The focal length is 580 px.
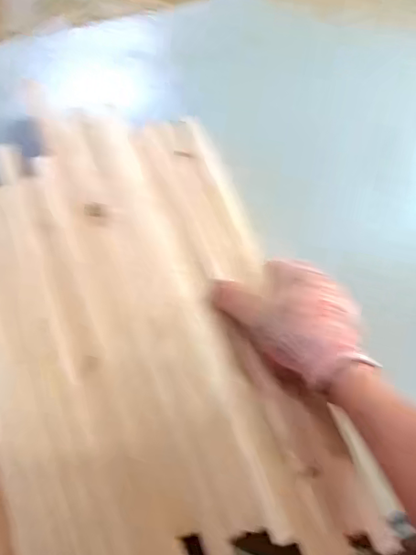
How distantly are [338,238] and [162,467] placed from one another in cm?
33.8

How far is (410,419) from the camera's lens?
411mm

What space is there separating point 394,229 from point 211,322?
0.850ft

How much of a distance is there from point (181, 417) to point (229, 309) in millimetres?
109

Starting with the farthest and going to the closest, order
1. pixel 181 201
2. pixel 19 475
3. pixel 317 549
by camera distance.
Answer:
pixel 181 201, pixel 19 475, pixel 317 549

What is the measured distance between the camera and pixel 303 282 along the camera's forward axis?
0.534m

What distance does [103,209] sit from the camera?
61.9 centimetres

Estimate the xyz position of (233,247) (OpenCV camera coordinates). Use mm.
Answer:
(27, -28, 584)

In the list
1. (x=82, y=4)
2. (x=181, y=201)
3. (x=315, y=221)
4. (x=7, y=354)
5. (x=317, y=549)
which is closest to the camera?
(x=317, y=549)

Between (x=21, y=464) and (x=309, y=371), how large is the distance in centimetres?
26.7

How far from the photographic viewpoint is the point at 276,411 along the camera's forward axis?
0.509m

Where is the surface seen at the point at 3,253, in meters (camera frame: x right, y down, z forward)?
(-0.209, -0.022, 0.606)

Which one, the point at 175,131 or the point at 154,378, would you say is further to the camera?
the point at 175,131

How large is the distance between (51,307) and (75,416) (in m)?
0.113

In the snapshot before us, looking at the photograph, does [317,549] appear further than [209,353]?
No

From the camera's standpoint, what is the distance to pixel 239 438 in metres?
0.501

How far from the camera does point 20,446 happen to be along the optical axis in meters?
0.514

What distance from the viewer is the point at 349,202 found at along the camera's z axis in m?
0.681

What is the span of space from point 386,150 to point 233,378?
0.349m

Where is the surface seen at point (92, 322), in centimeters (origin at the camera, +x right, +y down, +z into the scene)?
(-11.1, 4.6, 56.2)

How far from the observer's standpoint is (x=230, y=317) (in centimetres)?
53.7

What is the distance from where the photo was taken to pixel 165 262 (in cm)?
58.3
